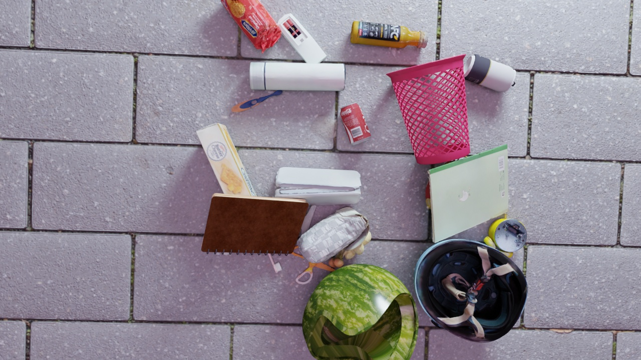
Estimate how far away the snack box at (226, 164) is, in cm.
109.4
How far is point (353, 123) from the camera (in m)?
1.10
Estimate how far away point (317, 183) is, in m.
1.06
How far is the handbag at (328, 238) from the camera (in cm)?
110.6
